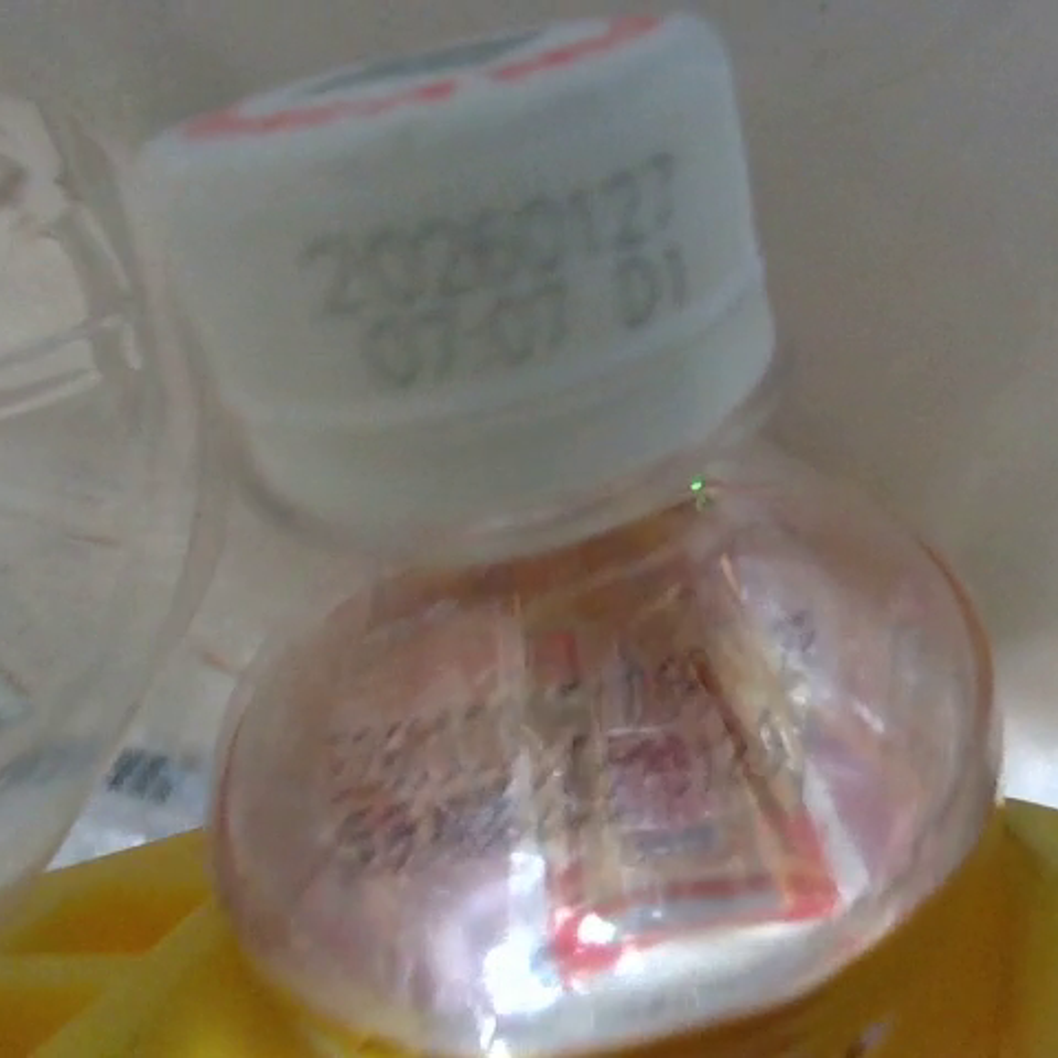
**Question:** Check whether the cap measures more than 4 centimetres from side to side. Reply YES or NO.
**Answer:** YES.

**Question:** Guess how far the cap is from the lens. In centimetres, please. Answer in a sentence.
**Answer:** Relative to the camera, the cap sits at a depth of 6.8 centimetres.

